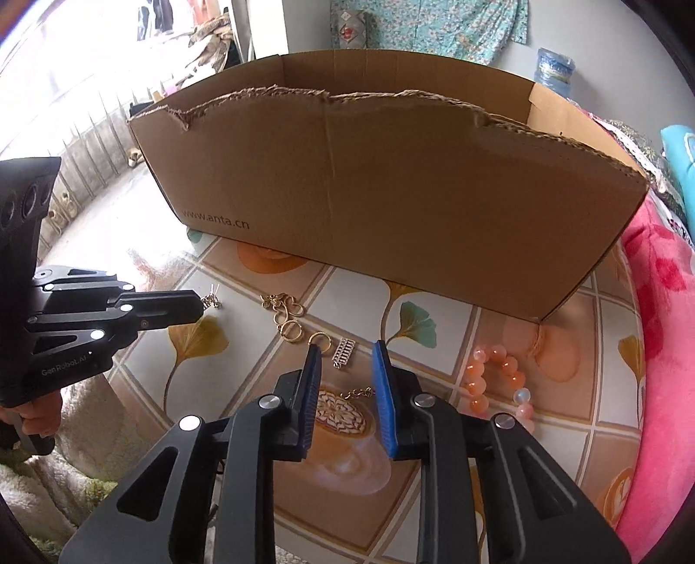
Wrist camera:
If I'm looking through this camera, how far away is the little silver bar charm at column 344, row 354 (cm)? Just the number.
13.9
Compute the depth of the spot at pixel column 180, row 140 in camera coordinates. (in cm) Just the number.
11.9
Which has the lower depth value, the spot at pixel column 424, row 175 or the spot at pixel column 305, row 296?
spot at pixel column 424, row 175
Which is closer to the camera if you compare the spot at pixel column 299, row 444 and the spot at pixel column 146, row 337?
spot at pixel column 299, row 444
